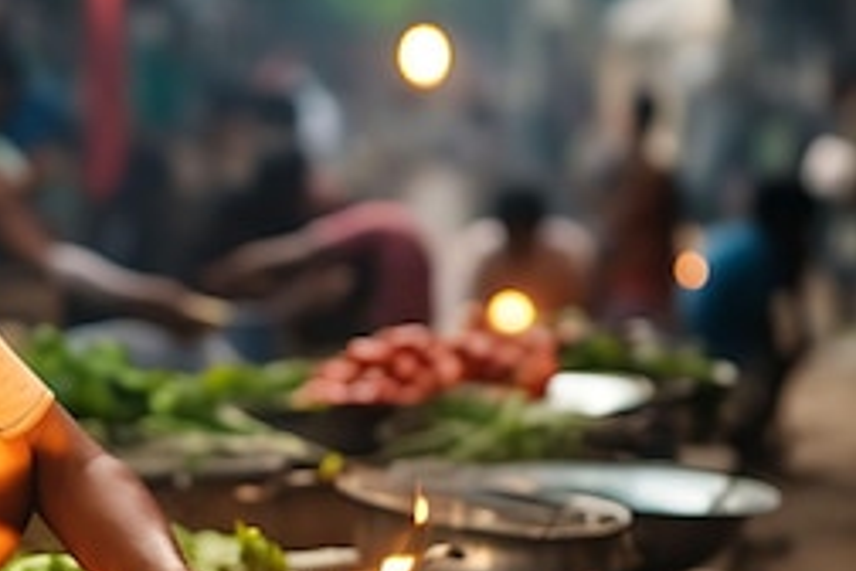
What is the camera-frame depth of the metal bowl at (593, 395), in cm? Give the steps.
Edges: (545, 393), (652, 398)
Physical span across the line of sight ≈ 35.1 cm
Apparent span = √((652 - 545)² + (398 - 393)²) = 107 px
Focal length ≈ 3610 px
Distance from the camera = focal length · physical span / apparent span = 3610 · 35.1 / 107 = 1184.2 cm
